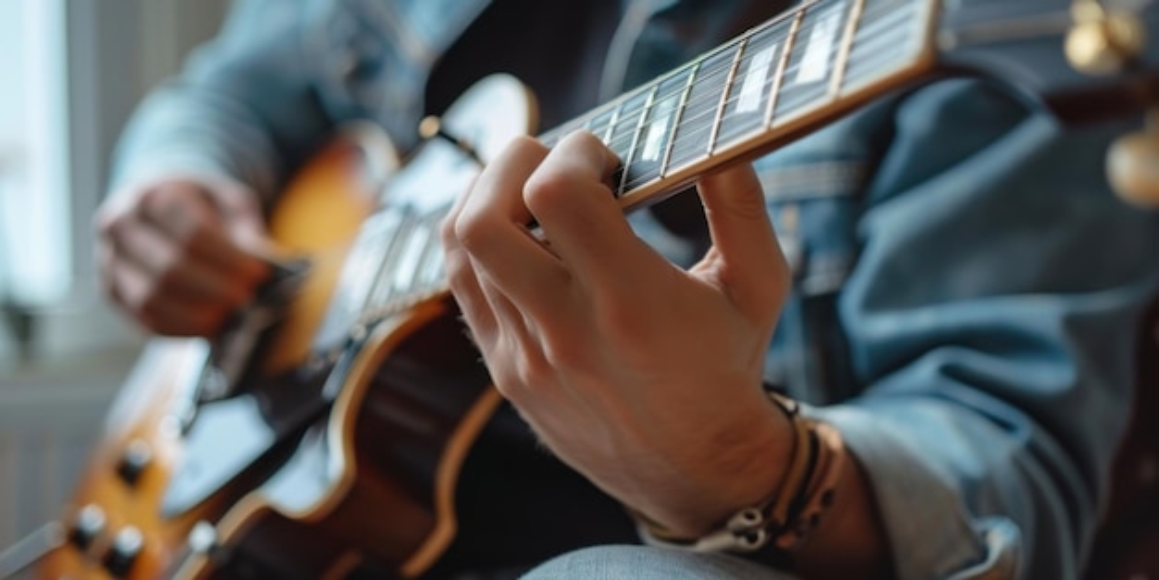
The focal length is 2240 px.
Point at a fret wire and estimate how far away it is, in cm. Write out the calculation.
Location: (724, 97)
Edges: (706, 154), (745, 37)
Apparent span = sqrt((745 - 706)^2 + (154 - 37)^2) = 123 px
Physical span: about 3.7 cm
Distance from the camera = focal length * physical span / apparent span = 2240 * 3.7 / 123 = 67.4 cm
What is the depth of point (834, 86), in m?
0.620
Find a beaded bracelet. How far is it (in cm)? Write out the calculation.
Location: (782, 503)
Edges: (656, 545), (843, 447)
Apparent span = sqrt((843 - 656)^2 + (545 - 447)^2) = 211 px
Physical span: about 7.2 cm
Distance from the camera = focal length * physical span / apparent span = 2240 * 7.2 / 211 = 76.4 cm
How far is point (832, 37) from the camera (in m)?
0.634
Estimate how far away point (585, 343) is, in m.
0.710
